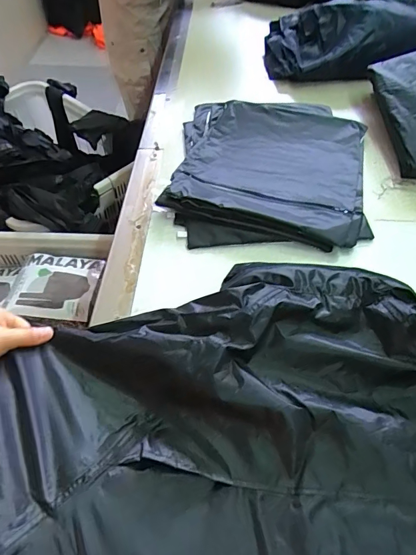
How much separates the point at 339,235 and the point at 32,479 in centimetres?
47.1

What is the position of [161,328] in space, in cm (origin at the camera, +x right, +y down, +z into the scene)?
(-5.1, 5.6, 43.7)

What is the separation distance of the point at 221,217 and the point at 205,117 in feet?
0.932

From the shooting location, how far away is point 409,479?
0.376m

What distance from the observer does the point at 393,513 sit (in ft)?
1.193

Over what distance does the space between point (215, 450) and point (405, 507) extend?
181 millimetres

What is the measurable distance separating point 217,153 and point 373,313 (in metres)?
0.404

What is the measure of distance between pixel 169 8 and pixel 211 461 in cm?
159.8

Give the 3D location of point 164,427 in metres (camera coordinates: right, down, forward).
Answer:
(-0.045, 0.156, 0.413)

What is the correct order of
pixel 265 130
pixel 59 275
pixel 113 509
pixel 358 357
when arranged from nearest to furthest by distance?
pixel 113 509
pixel 358 357
pixel 265 130
pixel 59 275

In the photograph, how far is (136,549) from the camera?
342 millimetres

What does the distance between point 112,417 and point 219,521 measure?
143 millimetres

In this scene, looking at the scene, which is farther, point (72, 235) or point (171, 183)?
point (72, 235)

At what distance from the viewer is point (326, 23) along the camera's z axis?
86.2 centimetres

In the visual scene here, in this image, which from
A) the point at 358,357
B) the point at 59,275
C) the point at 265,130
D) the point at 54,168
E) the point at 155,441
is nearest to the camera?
the point at 155,441

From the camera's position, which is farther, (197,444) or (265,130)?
(265,130)

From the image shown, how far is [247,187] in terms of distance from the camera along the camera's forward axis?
646 mm

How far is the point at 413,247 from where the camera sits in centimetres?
58.2

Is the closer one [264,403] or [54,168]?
[264,403]

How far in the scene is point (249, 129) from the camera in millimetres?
750

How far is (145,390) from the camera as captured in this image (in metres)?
0.427

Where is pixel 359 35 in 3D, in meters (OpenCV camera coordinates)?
(0.319, -0.510, 0.835)

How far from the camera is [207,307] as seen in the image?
438 mm
